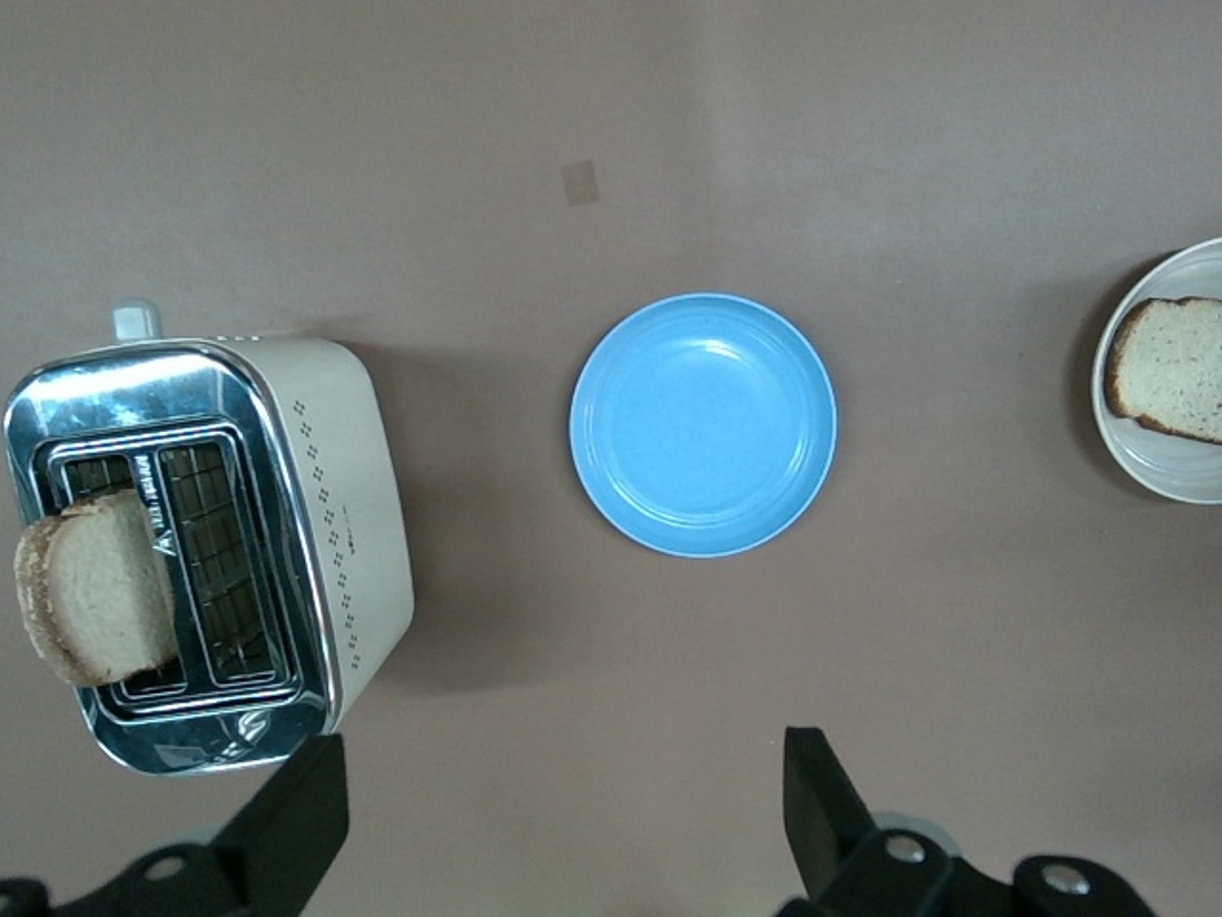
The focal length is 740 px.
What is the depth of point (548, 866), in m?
0.65
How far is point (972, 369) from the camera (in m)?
0.57
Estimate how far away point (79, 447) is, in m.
0.40
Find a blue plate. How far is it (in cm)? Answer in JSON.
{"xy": [701, 421], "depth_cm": 56.7}
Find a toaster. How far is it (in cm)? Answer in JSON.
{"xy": [249, 440], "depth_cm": 39.5}
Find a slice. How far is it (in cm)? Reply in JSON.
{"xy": [96, 593], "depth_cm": 38.8}
